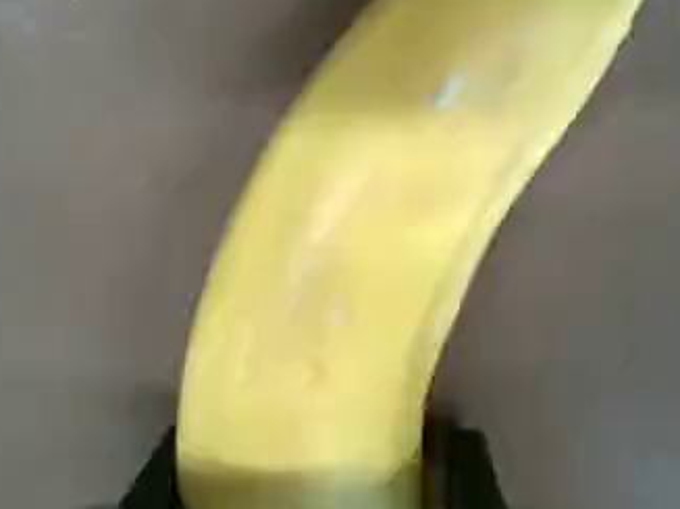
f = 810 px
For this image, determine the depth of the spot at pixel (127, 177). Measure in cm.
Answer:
The spot at pixel (127, 177) is at a depth of 14.1 cm.
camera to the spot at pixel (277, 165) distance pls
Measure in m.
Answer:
In this image, the depth of the spot at pixel (277, 165) is roughly 0.114 m.
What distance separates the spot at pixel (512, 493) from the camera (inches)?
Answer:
Seen from the camera, the spot at pixel (512, 493) lies at a depth of 6.3 in.
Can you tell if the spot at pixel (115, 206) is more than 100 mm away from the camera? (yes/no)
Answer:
yes
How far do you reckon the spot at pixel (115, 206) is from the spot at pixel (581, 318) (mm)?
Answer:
Measured point to point, the spot at pixel (115, 206) and the spot at pixel (581, 318) are 86 mm apart.
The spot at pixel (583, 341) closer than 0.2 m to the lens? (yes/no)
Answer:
yes
